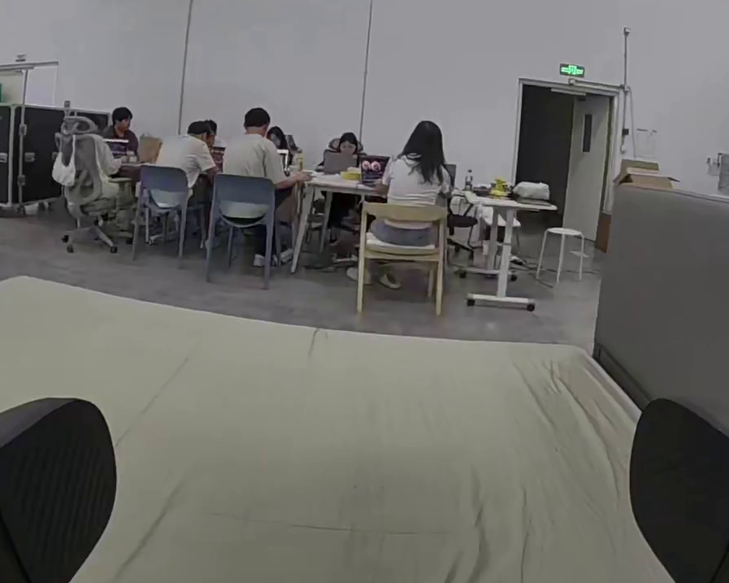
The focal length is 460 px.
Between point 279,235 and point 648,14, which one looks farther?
point 648,14

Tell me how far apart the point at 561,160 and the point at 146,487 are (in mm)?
7052

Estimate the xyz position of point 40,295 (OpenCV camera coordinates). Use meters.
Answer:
(-1.079, 0.069, 1.320)

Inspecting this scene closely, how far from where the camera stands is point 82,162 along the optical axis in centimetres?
322.4

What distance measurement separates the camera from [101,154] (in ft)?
11.032

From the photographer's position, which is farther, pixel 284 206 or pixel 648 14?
pixel 648 14

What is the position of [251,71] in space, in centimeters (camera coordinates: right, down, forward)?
(-152.4, -284.9, 549.3)

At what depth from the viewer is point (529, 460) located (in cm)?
81.6

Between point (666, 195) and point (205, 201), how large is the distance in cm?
341.5

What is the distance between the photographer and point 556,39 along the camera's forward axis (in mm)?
5146

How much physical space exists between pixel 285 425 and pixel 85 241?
3.923 metres

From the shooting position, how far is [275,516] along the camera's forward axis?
0.658 metres

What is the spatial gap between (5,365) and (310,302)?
2243mm

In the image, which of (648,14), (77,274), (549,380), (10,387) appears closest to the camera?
(10,387)

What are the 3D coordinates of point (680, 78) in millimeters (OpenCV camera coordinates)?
(4637, -2829, 5162)

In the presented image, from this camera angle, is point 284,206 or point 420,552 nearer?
point 420,552

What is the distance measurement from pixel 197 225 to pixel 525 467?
149.21 inches

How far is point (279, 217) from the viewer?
11.370ft

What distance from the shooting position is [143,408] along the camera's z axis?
87.1cm

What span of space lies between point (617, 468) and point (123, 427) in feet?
3.017

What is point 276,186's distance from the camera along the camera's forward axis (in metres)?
3.164

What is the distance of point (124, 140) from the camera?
4.156m

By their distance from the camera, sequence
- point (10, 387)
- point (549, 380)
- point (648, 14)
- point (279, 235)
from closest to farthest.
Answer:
point (10, 387) < point (549, 380) < point (279, 235) < point (648, 14)
